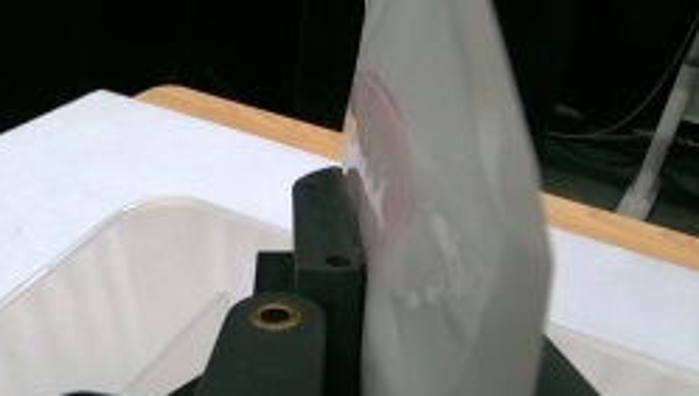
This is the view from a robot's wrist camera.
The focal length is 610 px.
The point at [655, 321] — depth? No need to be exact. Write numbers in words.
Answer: thirty-two centimetres
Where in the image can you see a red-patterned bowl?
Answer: not in this picture
